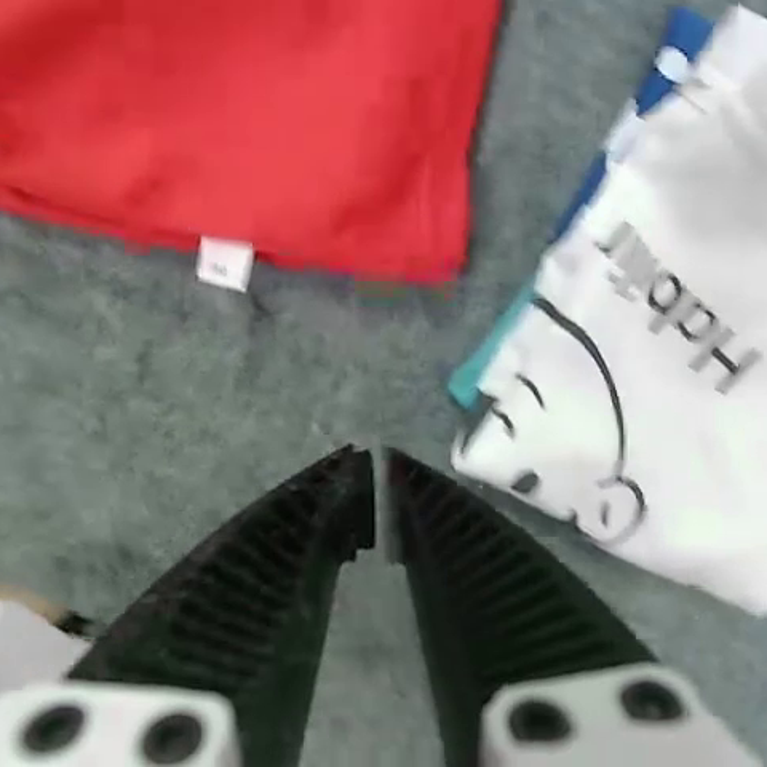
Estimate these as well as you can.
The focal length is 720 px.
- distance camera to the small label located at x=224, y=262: 22.8cm
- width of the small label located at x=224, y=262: 1.7cm
